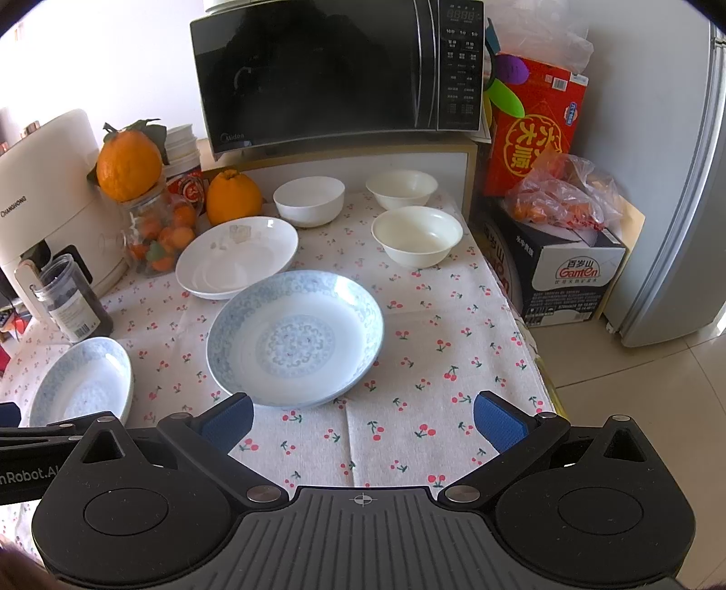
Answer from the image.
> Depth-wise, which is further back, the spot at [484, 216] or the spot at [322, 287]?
spot at [484, 216]
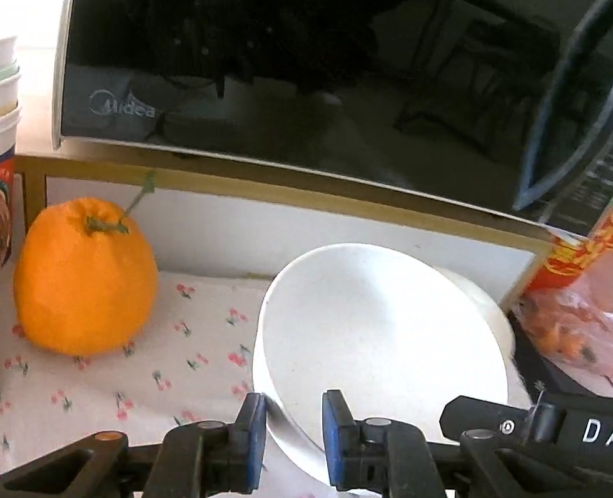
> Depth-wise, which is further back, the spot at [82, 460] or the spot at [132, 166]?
spot at [132, 166]
